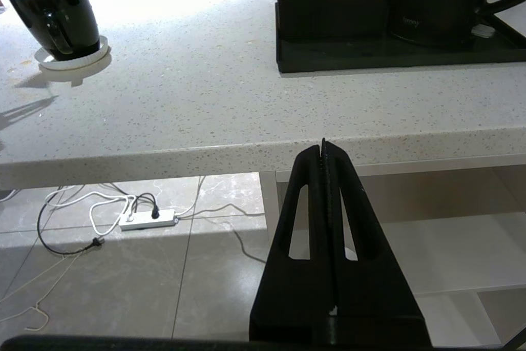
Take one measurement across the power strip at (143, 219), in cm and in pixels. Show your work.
Actual size: about 22.2 cm
Edges: (118, 222), (175, 216)
Apparent size = sqrt((175 - 118)^2 + (222 - 216)^2) = 57 px
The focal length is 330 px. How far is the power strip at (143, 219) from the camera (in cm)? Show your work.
Depth = focal length * actual size / apparent size = 330 * 22.2 / 57 = 128.5 cm
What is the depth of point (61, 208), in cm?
134.0
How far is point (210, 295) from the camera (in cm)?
107.5
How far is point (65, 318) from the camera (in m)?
1.053
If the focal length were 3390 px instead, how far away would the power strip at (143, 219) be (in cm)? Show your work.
Depth = focal length * actual size / apparent size = 3390 * 22.2 / 57 = 1320.3 cm
